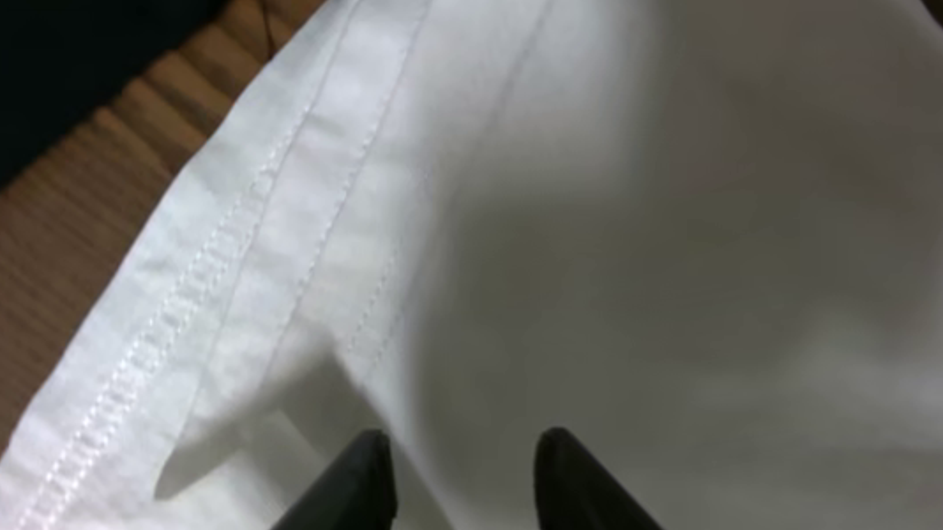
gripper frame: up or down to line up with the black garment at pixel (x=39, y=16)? Up
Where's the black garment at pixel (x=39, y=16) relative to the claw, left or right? Left
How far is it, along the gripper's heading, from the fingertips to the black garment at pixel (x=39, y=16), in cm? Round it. ~5 cm
